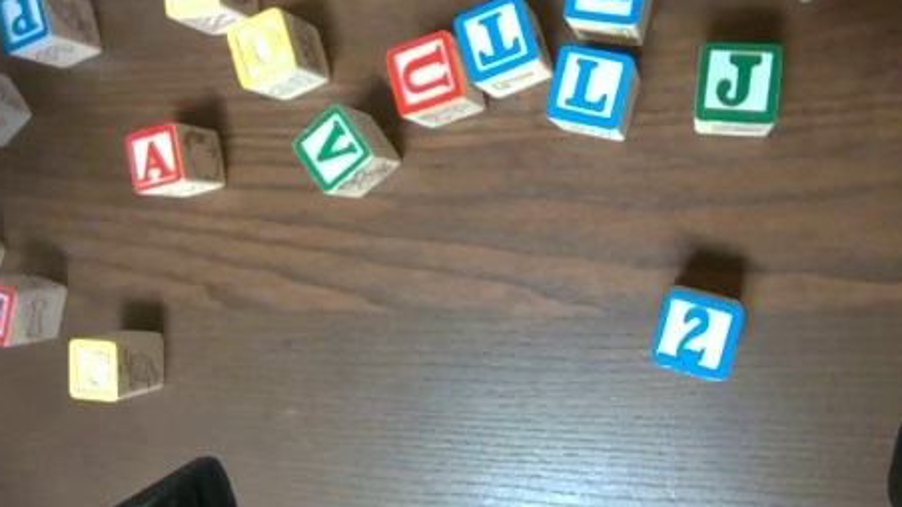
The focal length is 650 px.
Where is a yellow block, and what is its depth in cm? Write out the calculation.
Location: (260, 42)
Edge pixels: (251, 17), (271, 77)
Size in pixels = √((271 - 251)² + (77 - 17)²) = 63 px
Actual size ≈ 3.0 cm
Distance from the camera = focal length × actual size / size in pixels = 650 × 3.0 / 63 = 31.0 cm
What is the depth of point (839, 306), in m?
0.265
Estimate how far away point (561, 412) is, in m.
0.295
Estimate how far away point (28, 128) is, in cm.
36.6
